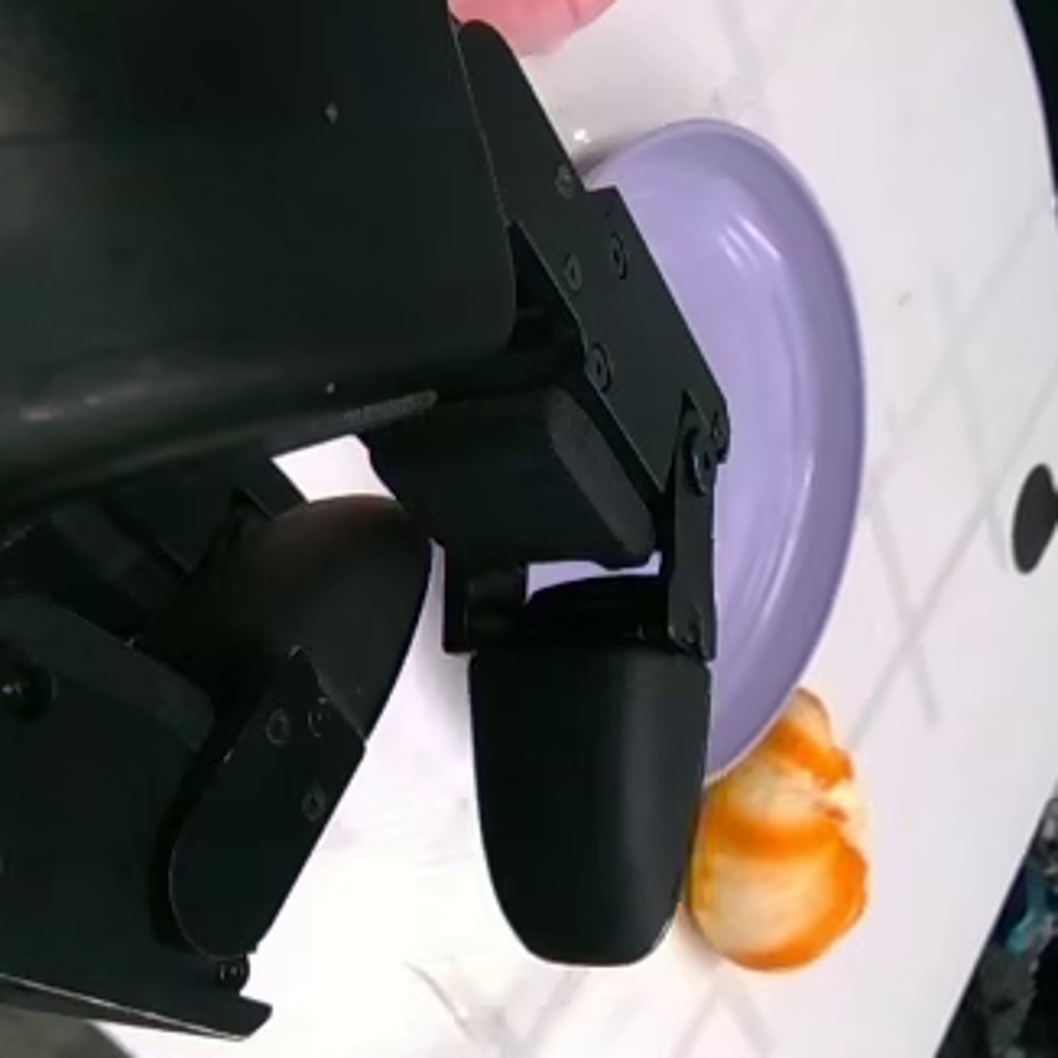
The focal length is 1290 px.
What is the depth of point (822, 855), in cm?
47.6
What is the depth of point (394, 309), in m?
0.087
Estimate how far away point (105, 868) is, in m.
0.094
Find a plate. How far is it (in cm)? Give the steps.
Position in the image: (796, 306)
Opposite edges: (698, 121), (807, 662)
Size in the image = sqrt((807 - 698)**2 + (662 - 121)**2) = 552 px
Real size ~ 18.9 cm
Distance = focal length * real size / size in the image = 1290 * 18.9 / 552 = 44.2 cm
